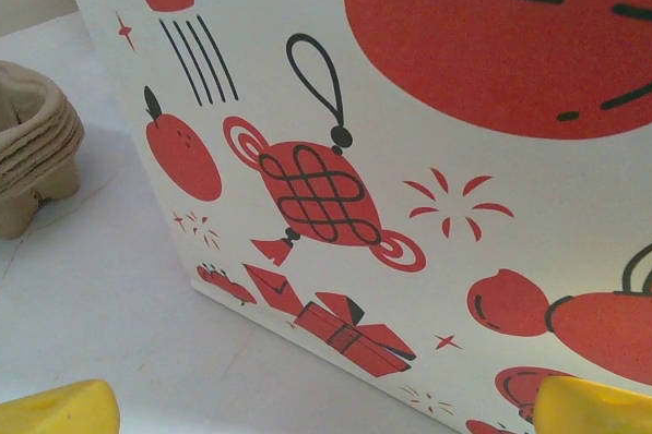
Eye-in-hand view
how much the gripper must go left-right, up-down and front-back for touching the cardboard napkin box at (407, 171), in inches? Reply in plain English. I can touch the cardboard napkin box with my fingertips by moving 0.8 inches to the right, 1.7 inches up and 1.1 inches forward.
